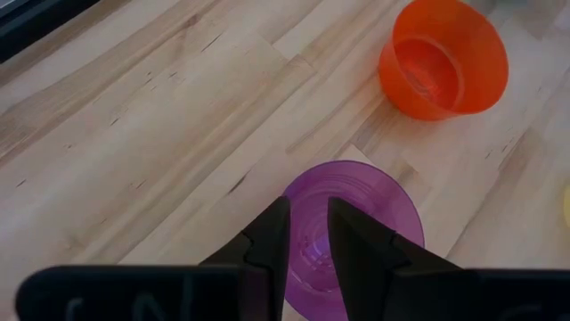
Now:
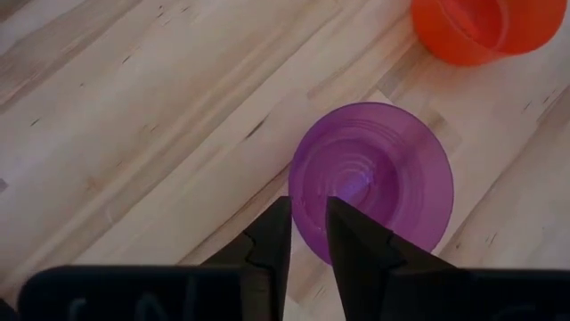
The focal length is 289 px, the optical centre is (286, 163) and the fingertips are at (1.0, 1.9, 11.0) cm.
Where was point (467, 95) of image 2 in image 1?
[433, 147]
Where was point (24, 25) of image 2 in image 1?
[20, 91]
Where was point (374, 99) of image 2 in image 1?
[348, 154]
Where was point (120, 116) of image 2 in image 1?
[107, 175]
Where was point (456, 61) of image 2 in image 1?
[421, 117]
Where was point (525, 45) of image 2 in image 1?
[478, 105]
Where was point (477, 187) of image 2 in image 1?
[449, 233]
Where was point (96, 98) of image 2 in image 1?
[84, 158]
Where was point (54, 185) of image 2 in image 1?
[36, 244]
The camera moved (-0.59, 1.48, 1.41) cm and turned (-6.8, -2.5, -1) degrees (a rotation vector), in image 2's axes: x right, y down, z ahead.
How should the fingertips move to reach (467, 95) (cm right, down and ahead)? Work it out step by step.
In image 1: (433, 147)
Lens distortion: small
Without the rotation = (433, 147) rotated by (6.8, 2.5, 1) degrees = (452, 114)
Shift in y = 114 - 95 = 19 px
Pixels from centre = 114 - 163 = -49 px
Depth = (focal length · move down - pixels from centre · move ahead) / shift = (289 · 1.48 - (-49) · 1.41) / 19 = (427.72 - (-69.09)) / 19 = 496.81 / 19 = 26.1 cm
Right of the camera = (x - centre x) · depth / focal length = (467 - 286) · 26.1 / 289 = 16.3 cm
Down from the camera = (y - centre y) · depth / focal length = (95 - 163) · 26.1 / 289 = -6.1 cm
Offset = (right, down, depth) - fingertips = (16.3, -6.1, 26.1) - (1.0, 1.9, 11.0) = (15.3, -8.0, 15.1) cm
Would the fingertips close on that exact spot? no
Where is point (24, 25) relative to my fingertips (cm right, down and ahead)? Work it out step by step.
In image 1: (20, 91)
Lens distortion: small
Without the rotation = (20, 91) rotated by (6.8, 2.5, 1) degrees = (35, 52)
Shift in y = 52 - 25 = 27 px
Pixels from centre = 52 - 163 = -111 px
Depth = (focal length · move down - pixels from centre · move ahead) / shift = (289 · 1.48 - (-111) · 1.41) / 27 = (427.72 - (-156.51)) / 27 = 584.23 / 27 = 21.6 cm
Right of the camera ≈ -19.8 cm
Down from the camera ≈ -10.4 cm
Offset = (right, down, depth) - fingertips = (-19.8, -10.4, 21.6) - (1.0, 1.9, 11.0) = (-20.8, -12.3, 10.6) cm
Would the fingertips close on that exact spot? no
